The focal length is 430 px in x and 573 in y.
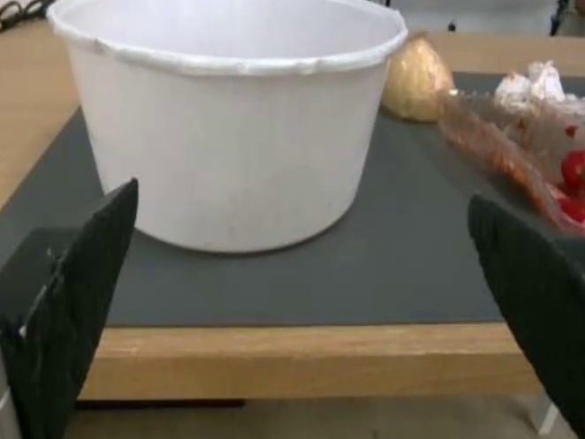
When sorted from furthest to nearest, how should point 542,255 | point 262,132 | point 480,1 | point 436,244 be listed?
point 480,1
point 436,244
point 262,132
point 542,255

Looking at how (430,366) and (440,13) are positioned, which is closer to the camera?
(430,366)

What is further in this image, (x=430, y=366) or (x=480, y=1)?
(x=480, y=1)

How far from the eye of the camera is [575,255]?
0.093 metres

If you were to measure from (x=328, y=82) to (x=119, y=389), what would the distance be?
157mm

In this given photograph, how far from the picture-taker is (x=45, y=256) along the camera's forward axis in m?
0.089

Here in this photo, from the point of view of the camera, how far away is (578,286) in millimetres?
88

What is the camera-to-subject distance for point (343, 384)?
0.751ft

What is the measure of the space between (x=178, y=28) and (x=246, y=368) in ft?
0.796

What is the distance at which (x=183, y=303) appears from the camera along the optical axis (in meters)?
0.226

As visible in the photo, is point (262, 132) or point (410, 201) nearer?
point (262, 132)

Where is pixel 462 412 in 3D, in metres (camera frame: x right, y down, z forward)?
(0.461, 0.394, 1.199)

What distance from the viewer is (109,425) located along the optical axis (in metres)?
1.083

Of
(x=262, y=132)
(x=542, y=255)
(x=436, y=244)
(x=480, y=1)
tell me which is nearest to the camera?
(x=542, y=255)

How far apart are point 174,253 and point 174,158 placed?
5.3cm

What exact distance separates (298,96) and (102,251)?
12.7 centimetres

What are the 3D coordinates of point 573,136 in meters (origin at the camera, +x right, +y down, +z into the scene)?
(0.233, -0.052, 0.367)

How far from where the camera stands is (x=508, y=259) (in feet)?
0.361

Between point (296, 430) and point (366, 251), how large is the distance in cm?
93.0

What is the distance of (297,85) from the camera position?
0.205 m

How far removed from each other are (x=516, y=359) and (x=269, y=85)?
0.538ft

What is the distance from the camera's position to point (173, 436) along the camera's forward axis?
1072 millimetres

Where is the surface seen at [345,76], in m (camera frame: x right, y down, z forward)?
(0.026, -0.054, 0.218)
